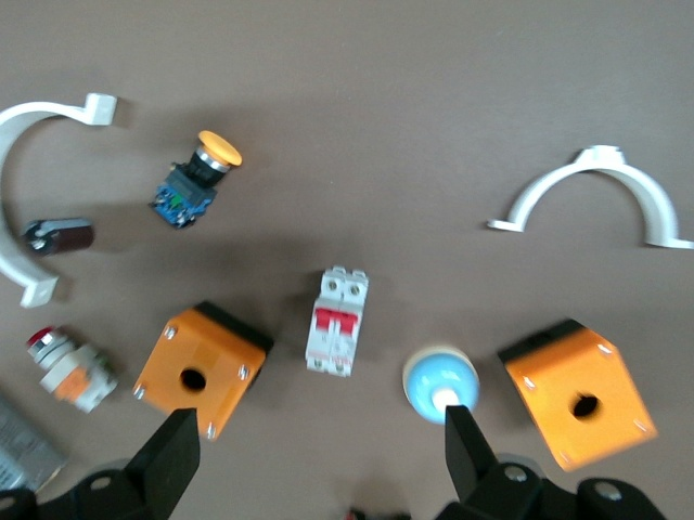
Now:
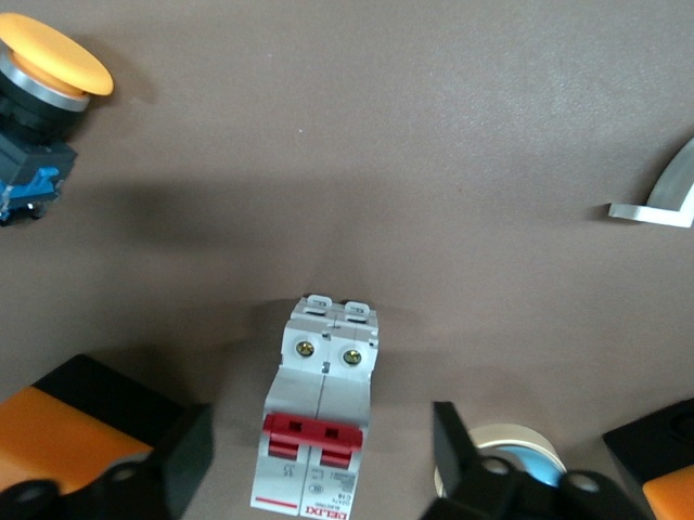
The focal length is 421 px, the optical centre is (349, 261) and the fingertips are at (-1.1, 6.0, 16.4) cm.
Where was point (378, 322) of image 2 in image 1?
[370, 283]
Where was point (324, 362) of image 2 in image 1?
[341, 293]
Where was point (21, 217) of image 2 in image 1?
[187, 224]
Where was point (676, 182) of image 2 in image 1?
[516, 207]
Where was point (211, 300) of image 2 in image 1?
[282, 270]
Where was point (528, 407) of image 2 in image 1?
[454, 334]
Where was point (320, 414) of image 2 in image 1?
[340, 310]
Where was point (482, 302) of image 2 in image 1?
[425, 274]
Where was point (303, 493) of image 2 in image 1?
[330, 350]
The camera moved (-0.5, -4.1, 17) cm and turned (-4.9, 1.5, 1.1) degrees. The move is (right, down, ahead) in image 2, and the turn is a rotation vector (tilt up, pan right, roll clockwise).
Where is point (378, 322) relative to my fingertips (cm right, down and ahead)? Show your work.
Same point in image 1: (370, 283)
Lens distortion: small
With the camera's turn undone = (370, 283) rotated by (4.9, -1.5, -1.1) degrees = (359, 247)
Parallax in y = 247 - 322 = -75 px
Pixels from centre = 247 - 261 = -14 px
Depth = (focal length · move down - pixels from centre · move ahead) / parallax = (421 · (-4.1) - (-14) · 17) / (-75) = (-1726.1 - (-238)) / (-75) = -1488.1 / (-75) = 19.8 cm
Right of the camera = (x - centre x) · depth / focal length = (378 - 349) · 19.8 / 421 = 1.4 cm
Down from the camera = (y - centre y) · depth / focal length = (322 - 261) · 19.8 / 421 = 2.9 cm
Offset = (right, down, depth) - fingertips = (1.4, 2.9, 19.8) - (-1.1, 6.0, 16.4) = (2.5, -3.1, 3.4) cm
Is that point where the fingertips would close? no
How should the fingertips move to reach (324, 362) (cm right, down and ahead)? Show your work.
Same point in image 1: (341, 293)
Lens distortion: small
With the camera's turn undone = (341, 293) rotated by (4.9, -1.5, -1.1) degrees = (330, 257)
Parallax in y = 257 - 362 = -105 px
Pixels from centre = 257 - 261 = -4 px
Depth = (focal length · move down - pixels from centre · move ahead) / parallax = (421 · (-4.1) - (-4) · 17) / (-105) = (-1726.1 - (-68)) / (-105) = -1658.1 / (-105) = 15.8 cm
Right of the camera = (x - centre x) · depth / focal length = (324 - 349) · 15.8 / 421 = -0.9 cm
Down from the camera = (y - centre y) · depth / focal length = (362 - 261) · 15.8 / 421 = 3.8 cm
Offset = (right, down, depth) - fingertips = (-0.9, 3.8, 15.8) - (-1.1, 6.0, 16.4) = (0.2, -2.2, -0.6) cm
Is that point where the fingertips would close? no
